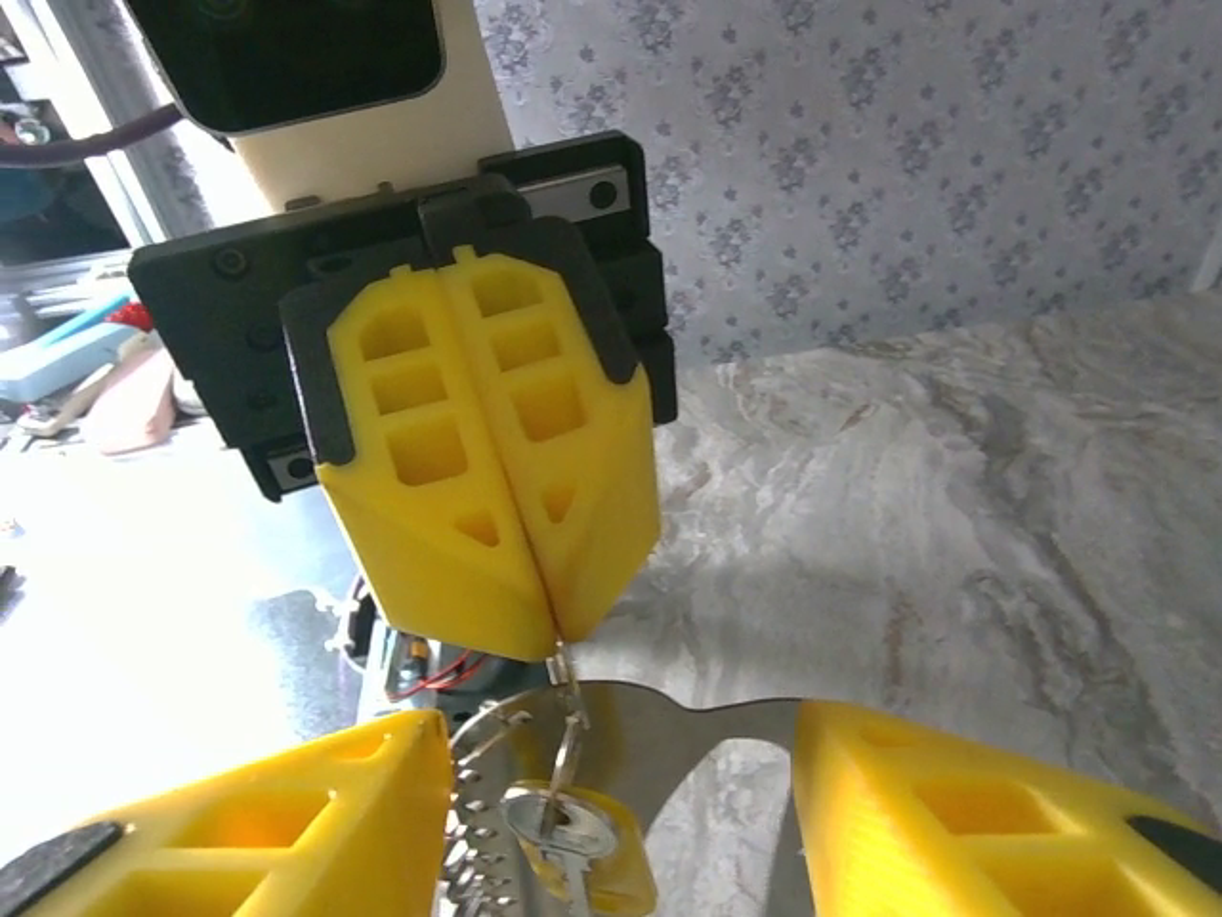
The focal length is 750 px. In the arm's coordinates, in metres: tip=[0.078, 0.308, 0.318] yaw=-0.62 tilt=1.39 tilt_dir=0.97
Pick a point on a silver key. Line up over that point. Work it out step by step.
Silver key: at (579, 839)
Where the gripper would land: (641, 859)
Error right in the picture ≈ -0.009 m
Error up in the picture ≈ 0.002 m
Picture right, in the arm's axes = (cos(yaw), sin(yaw)) = (cos(-0.62), sin(-0.62)) = (0.814, -0.581)
Picture up, in the arm's axes = (-sin(yaw), cos(yaw)) = (0.581, 0.814)
Move = error right · picture right + error up · picture up = -0.009 · (0.814, -0.581) + 0.002 · (0.581, 0.814) = (-0.006, 0.007) m
Target = tip + move = (0.078, 0.308) + (-0.006, 0.007) = (0.072, 0.315) m
Length of the move = √((-0.006)² + 0.007²) = 0.009 m
Lined up before moving (within 0.02 m)? 0.009 < 0.02, so yes
